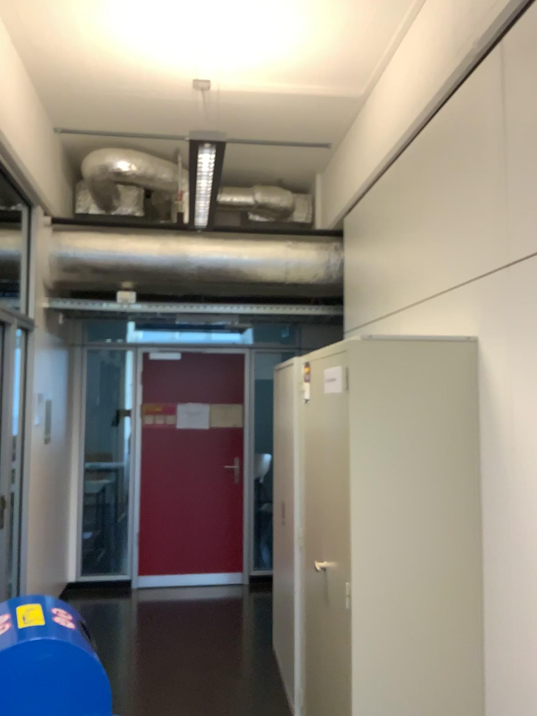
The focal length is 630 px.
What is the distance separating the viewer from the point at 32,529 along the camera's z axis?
14.1ft

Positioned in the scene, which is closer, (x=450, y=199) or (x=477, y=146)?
(x=477, y=146)

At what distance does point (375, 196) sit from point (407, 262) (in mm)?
742

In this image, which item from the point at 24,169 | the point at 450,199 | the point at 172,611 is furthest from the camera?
the point at 172,611

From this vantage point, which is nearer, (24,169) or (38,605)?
(38,605)

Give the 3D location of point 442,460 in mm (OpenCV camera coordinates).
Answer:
(650, 383, 2348)

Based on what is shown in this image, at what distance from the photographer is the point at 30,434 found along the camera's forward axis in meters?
3.62

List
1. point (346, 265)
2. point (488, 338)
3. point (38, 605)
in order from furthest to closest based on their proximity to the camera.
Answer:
point (346, 265) > point (488, 338) > point (38, 605)

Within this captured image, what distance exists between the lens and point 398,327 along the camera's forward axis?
323cm

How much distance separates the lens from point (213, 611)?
4.90 m

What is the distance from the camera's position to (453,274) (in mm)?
2605

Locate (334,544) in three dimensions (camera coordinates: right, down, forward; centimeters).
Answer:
(27, 77, 260)

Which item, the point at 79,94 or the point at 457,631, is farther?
the point at 79,94

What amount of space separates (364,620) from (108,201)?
3.33 meters

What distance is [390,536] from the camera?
7.57ft

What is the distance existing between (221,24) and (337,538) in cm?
252

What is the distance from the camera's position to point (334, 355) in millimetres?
2730

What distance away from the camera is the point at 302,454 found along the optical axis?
291 cm

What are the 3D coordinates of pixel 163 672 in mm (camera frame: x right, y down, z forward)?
(-632, 1893, 3791)

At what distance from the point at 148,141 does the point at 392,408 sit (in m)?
3.07

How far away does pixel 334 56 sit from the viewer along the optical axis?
340 cm

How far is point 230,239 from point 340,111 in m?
1.16

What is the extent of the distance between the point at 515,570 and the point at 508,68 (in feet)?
5.58
